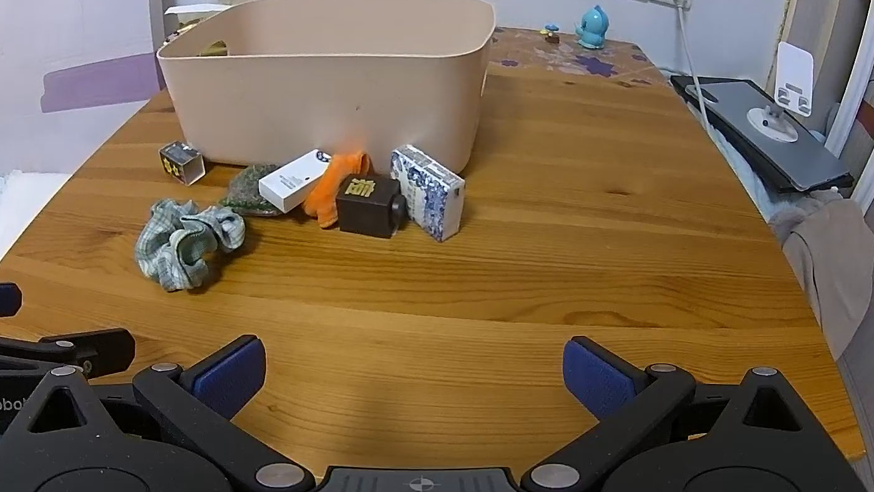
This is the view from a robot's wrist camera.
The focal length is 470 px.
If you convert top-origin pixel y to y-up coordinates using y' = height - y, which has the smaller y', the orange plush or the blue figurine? The orange plush
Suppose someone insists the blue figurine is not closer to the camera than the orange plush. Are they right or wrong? Right
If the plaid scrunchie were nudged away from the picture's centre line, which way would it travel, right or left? Left
